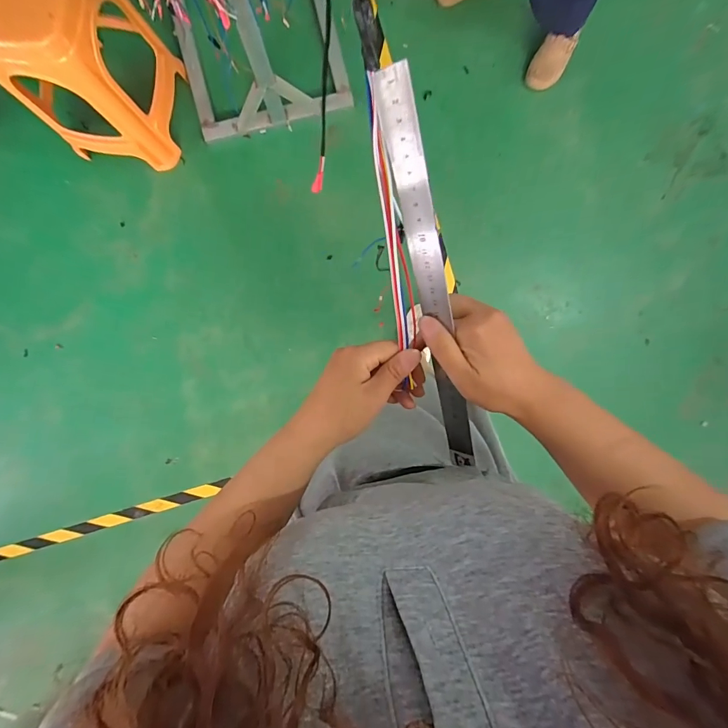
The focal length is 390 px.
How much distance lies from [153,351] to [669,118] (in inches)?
72.95

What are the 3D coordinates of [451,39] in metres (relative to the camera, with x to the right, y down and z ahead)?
(0.278, -1.025, 1.218)

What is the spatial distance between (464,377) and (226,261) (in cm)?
116.9

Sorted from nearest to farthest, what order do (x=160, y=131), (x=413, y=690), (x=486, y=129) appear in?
(x=413, y=690), (x=160, y=131), (x=486, y=129)

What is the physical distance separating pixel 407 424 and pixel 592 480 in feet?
0.713

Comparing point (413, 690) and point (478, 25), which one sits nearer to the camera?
point (413, 690)

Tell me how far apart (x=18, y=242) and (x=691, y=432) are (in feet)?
7.609

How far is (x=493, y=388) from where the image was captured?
295 millimetres

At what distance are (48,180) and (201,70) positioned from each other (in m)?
0.611

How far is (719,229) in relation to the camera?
1.153 metres

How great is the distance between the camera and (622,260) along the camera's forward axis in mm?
1373

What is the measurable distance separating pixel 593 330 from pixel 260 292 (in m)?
1.242

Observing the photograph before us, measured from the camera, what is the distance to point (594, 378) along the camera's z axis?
4.898ft

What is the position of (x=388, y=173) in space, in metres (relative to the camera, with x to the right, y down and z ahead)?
(0.017, -0.129, 0.262)

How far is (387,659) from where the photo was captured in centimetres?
16.6

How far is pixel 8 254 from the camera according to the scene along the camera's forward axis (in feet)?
4.173

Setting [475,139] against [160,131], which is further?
[475,139]

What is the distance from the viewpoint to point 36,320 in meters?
1.253

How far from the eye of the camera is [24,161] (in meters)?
1.236

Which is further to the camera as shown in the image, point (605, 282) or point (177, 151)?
point (605, 282)

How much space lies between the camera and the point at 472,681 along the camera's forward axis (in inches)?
6.13

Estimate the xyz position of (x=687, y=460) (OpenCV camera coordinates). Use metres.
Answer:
(1.098, 0.329, 1.310)

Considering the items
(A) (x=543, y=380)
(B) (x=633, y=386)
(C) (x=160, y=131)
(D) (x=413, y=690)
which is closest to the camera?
(D) (x=413, y=690)
